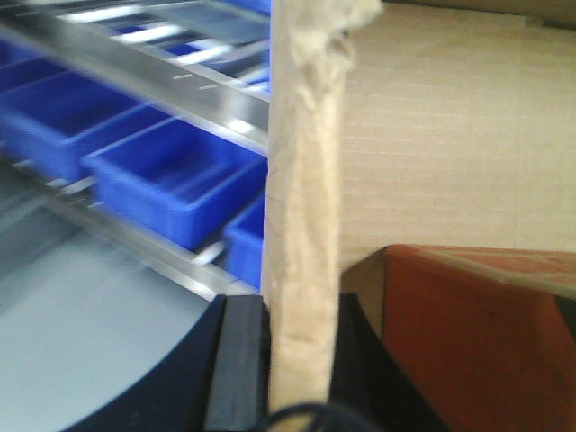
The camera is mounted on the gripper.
The estimated depth of the large brown corrugated cardboard box located at (x=431, y=134) from the camera is 27.1 centimeters.
In this image, the depth of pixel (x=310, y=51) is roughly 6.9 centimeters.
Between pixel (x=382, y=135) and pixel (x=71, y=157), the lens is nearest to pixel (x=382, y=135).
Pixel (x=440, y=32) appears at a camera distance of 27.1 centimeters.
In this image, the depth of pixel (x=433, y=218) is roughly 27.2 centimeters.
The depth at pixel (x=357, y=224) is 26.5 centimeters.
Measured from the camera, pixel (x=480, y=115) is 27.8 centimeters away.
